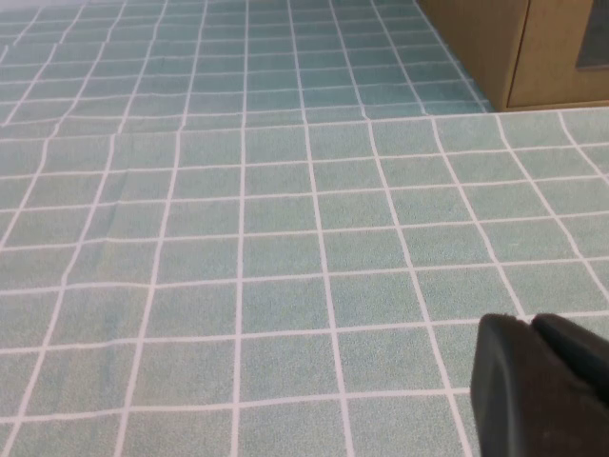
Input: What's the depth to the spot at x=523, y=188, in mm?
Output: 360 millimeters
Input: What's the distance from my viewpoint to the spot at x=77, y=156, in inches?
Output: 15.8 inches
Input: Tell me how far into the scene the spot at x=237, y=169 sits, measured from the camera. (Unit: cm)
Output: 38.4 centimeters
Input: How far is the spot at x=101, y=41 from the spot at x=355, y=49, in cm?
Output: 24.3 centimeters
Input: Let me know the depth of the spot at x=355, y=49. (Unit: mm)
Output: 529 millimeters
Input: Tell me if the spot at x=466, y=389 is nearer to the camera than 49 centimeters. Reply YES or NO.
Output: YES
